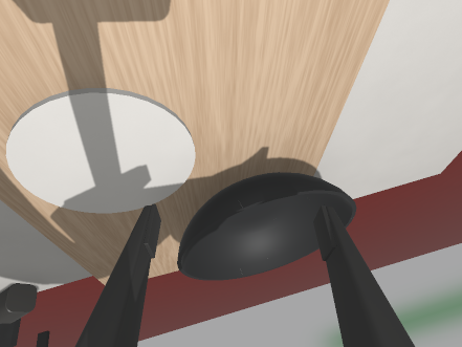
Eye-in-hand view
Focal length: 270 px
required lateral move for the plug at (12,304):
Left
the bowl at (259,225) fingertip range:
145 mm
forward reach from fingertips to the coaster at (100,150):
33 mm
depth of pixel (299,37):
132 mm
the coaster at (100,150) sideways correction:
76 mm to the left
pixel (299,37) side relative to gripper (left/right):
Right
